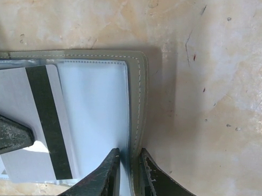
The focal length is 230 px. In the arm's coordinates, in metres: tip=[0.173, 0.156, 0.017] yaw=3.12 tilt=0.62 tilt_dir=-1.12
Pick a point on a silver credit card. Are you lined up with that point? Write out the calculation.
Silver credit card: at (13, 95)
Where the gripper would land if lowered vertically: (129, 152)
Gap right in the image ≈ -0.079 m
Gap up in the image ≈ 0.033 m
Image right, in the arm's axes = (cos(yaw), sin(yaw)) = (cos(3.12), sin(3.12)) = (-1.000, 0.022)
Image up, in the arm's axes = (-sin(yaw), cos(yaw)) = (-0.022, -1.000)
Move = gap right × image right + gap up × image up = -0.079 × (-1.000, 0.022) + 0.033 × (-0.022, -1.000) = (0.078, -0.035) m
New position = tip + move = (0.173, 0.156) + (0.078, -0.035) = (0.251, 0.121) m
Distance to move = √(0.078² + (-0.035)²) = 0.085 m
Lined up (within 0.02 m)? 0.085 ≥ 0.02, so no
